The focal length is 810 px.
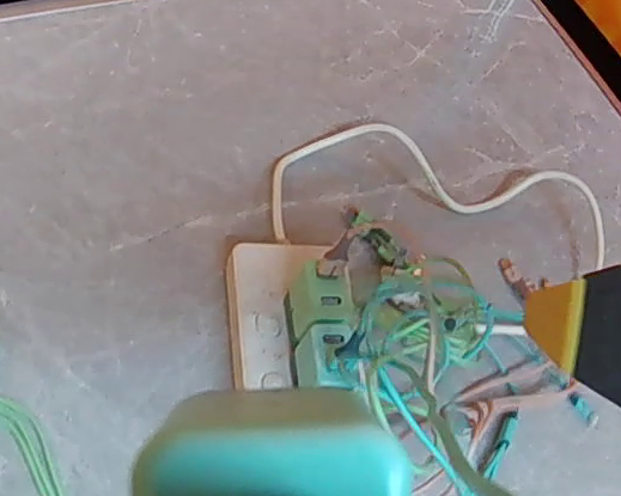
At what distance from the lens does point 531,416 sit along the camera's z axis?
551 mm

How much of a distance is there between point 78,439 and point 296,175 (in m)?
0.260

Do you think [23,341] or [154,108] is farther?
[154,108]

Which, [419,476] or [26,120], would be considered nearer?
[419,476]

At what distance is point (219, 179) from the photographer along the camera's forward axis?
1.922ft

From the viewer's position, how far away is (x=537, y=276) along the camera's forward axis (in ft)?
2.031

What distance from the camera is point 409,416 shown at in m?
0.501

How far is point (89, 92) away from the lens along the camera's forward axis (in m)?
0.595

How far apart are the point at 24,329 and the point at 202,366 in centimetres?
11.6

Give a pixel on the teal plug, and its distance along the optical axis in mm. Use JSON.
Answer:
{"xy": [271, 488], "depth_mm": 73}

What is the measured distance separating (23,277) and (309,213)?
0.211 m

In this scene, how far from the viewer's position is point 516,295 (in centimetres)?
60.5

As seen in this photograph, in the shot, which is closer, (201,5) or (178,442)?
(178,442)

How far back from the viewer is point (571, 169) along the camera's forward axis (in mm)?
695

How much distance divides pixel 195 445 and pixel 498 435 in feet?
1.635

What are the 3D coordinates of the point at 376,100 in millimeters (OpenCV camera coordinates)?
(56, -123, 672)

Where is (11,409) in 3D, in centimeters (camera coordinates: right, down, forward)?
(-17.8, 10.0, 45.4)

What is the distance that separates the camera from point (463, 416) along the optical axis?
0.538 metres
